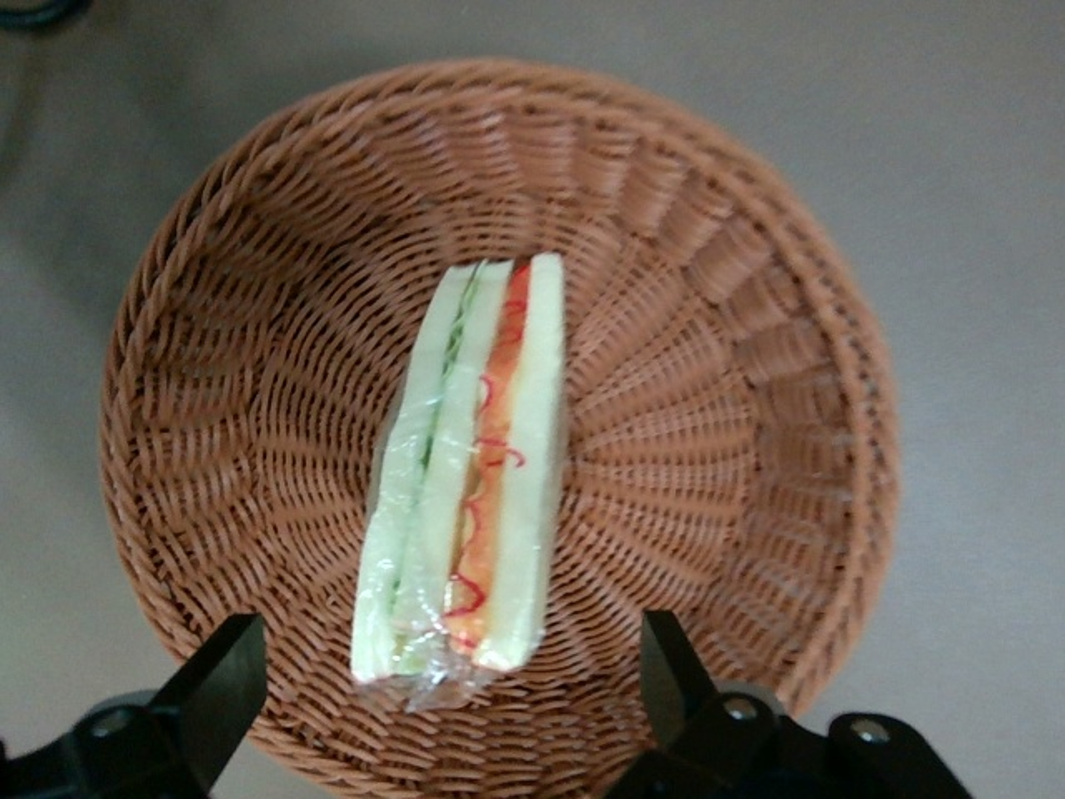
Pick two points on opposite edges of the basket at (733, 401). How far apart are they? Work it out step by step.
Real size ≈ 28.5 cm
Edges: (100, 428), (896, 428)
Apparent size = 896 − 100 = 796 px
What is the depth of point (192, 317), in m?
0.24
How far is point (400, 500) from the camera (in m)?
0.19
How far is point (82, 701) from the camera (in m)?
0.33
